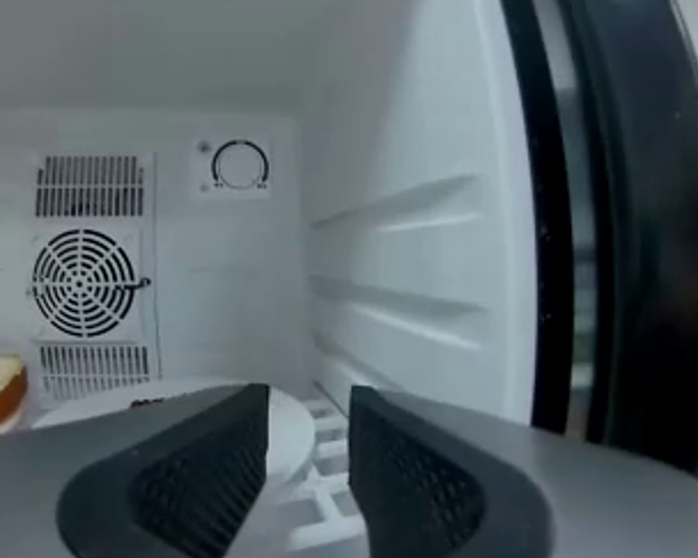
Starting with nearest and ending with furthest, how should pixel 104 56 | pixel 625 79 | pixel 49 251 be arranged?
1. pixel 625 79
2. pixel 104 56
3. pixel 49 251

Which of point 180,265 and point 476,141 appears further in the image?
point 180,265

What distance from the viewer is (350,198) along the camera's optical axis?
0.626 feet

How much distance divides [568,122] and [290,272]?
223 millimetres

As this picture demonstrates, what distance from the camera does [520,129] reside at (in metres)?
0.093

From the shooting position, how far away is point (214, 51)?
6.44 inches

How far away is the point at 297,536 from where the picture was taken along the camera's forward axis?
0.388 ft

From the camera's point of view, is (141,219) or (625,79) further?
(141,219)

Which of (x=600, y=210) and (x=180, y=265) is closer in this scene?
(x=600, y=210)

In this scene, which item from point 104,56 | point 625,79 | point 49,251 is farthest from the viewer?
point 49,251

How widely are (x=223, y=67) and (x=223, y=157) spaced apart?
80mm

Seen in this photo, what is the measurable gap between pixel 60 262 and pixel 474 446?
27.3cm

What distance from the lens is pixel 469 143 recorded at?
10.4cm

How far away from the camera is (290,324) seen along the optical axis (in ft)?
0.916

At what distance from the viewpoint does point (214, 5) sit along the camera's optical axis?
126mm

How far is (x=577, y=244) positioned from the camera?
9.3 cm

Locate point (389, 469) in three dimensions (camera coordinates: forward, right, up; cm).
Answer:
(9.3, 1.2, -5.3)

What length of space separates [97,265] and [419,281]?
224 mm

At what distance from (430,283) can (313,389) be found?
0.176 meters

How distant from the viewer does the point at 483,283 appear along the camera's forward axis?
10.7 cm

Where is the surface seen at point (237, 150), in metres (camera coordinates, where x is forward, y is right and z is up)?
(0.254, -0.089, 0.102)

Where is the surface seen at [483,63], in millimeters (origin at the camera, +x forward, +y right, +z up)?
(94, 44, 66)

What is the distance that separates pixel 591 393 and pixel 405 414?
0.056m
